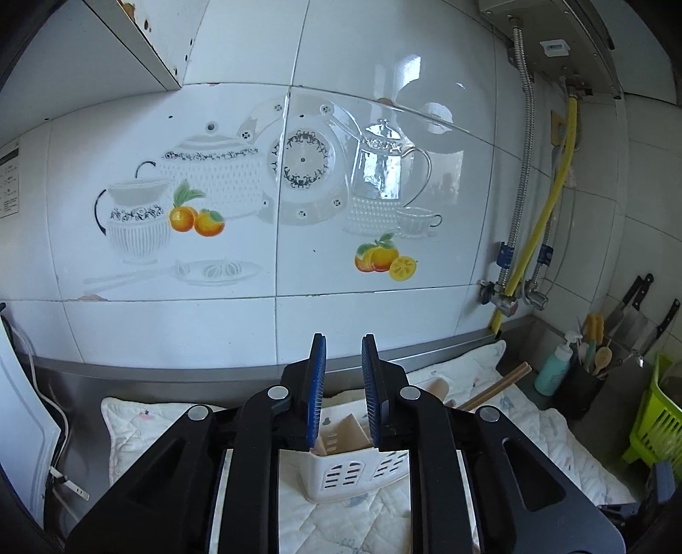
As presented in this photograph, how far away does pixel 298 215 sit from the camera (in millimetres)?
290

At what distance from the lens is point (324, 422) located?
0.26m

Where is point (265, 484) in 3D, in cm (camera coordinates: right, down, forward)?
(-1.8, 4.8, 4.4)

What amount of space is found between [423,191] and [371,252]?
113mm

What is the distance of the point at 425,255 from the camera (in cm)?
37.4

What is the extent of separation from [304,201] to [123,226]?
0.22 m

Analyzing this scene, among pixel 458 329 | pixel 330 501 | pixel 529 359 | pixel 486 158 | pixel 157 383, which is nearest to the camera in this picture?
pixel 330 501

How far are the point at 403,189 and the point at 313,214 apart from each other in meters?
0.12

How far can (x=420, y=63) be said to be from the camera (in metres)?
0.26

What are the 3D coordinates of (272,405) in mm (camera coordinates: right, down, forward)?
(-22, 40, 72)

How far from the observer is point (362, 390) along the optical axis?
1.275 feet

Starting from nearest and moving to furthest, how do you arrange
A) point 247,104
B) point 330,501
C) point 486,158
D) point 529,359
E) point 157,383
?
point 247,104 → point 330,501 → point 157,383 → point 486,158 → point 529,359

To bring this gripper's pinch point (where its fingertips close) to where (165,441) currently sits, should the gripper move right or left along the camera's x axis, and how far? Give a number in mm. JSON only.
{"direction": "left", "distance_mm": 51}

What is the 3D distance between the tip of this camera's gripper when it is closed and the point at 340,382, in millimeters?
274

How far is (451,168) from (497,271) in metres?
0.23

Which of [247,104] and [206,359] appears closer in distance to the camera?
[247,104]

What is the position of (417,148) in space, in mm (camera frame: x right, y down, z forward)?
(96, -166, 307)

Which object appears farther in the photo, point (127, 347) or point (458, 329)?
point (458, 329)

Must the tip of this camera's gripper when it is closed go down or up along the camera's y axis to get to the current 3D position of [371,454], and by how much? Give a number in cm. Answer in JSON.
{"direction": "down", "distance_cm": 14.2}

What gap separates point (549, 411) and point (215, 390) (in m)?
0.61

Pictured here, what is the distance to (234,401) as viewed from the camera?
0.32 m

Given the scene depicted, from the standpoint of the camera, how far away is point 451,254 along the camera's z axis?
39.2cm

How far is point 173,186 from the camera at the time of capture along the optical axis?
8.91 inches

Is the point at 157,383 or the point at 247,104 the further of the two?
the point at 157,383

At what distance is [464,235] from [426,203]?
10.0 centimetres

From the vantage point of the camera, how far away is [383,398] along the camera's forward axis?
0.254 feet

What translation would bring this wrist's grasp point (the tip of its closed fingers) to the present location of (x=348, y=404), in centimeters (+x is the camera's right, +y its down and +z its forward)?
(0.5, 10.7, 13.6)
